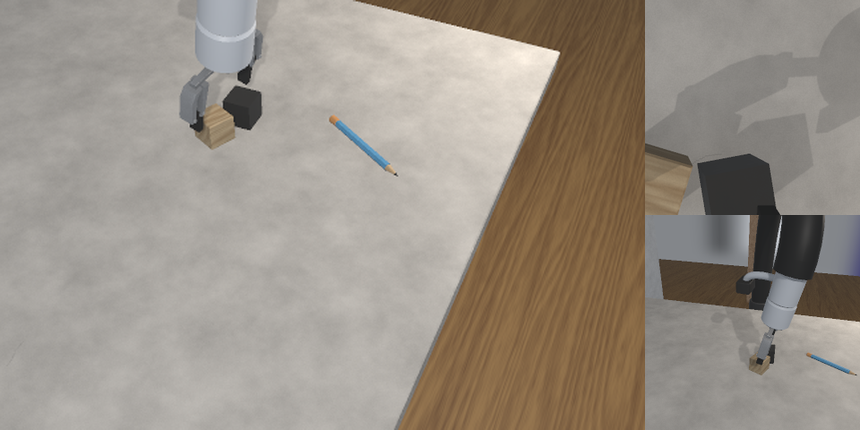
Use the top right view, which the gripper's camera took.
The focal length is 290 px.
The z-distance from the camera to the block at [651, 185] is 13.9 cm.
The spot at pixel [753, 31] has a depth from the camera of 19.1 cm.
The photo places the spot at pixel [733, 80] at a depth of 18.7 cm.
